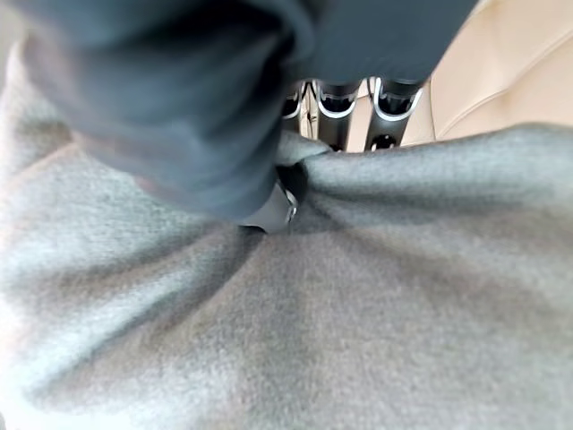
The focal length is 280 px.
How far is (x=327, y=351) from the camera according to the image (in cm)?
8.8

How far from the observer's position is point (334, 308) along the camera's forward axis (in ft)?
0.295

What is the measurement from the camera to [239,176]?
0.262ft

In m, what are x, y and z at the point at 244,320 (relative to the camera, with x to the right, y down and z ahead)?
(-0.010, 0.031, 0.095)

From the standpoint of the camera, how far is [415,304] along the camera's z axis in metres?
0.086

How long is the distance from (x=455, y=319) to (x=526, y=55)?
0.630 m

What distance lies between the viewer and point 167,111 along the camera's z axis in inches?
2.49

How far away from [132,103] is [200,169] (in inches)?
0.86

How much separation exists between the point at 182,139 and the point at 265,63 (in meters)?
0.027

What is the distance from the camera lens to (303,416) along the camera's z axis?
0.089 metres

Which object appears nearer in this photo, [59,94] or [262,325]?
[59,94]

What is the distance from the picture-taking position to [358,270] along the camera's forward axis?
0.304 ft

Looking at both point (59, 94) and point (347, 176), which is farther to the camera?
point (347, 176)

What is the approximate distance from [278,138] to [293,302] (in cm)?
5.2

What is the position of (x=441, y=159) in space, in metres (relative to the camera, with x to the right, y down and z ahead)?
(0.054, -0.022, 0.091)

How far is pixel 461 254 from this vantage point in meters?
0.088

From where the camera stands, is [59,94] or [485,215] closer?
[59,94]

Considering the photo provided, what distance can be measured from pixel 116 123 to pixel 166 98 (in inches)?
0.62

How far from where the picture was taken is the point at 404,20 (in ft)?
0.149

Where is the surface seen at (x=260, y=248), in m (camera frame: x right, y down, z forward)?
(-0.005, 0.007, 0.100)
